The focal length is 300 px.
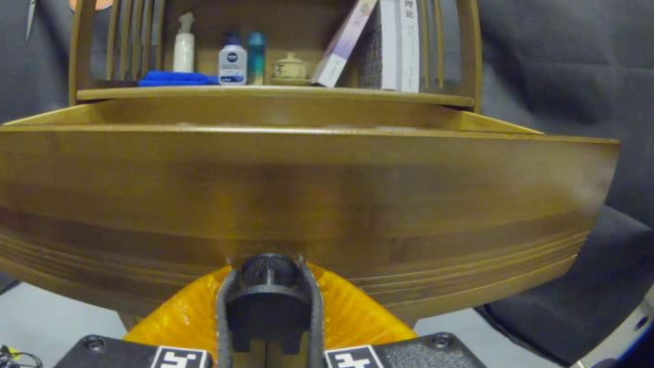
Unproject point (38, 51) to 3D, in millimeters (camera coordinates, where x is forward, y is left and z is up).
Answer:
(622, 1071, 545)

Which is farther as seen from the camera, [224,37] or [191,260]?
[224,37]

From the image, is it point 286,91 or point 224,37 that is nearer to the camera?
point 286,91

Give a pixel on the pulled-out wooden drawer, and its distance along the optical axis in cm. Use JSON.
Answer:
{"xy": [275, 200], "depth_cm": 12.8}

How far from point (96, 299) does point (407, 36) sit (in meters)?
0.593

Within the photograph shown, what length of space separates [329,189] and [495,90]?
102.3cm

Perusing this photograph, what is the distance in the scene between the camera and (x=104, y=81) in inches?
13.13

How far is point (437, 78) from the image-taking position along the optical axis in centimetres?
44.7

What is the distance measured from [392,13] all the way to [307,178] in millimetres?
510

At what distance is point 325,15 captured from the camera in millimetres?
596

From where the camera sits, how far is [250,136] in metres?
0.116

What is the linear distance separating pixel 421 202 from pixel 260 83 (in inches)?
22.36

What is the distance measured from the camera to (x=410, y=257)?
0.154 metres

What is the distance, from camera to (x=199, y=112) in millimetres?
310

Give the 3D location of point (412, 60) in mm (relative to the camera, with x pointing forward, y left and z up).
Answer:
(488, -163, 245)

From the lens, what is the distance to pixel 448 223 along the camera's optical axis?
14.9cm

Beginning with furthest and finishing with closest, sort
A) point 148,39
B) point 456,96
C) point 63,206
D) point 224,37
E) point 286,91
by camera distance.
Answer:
point 224,37 > point 148,39 > point 456,96 > point 286,91 > point 63,206

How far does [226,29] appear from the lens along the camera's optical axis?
0.566m
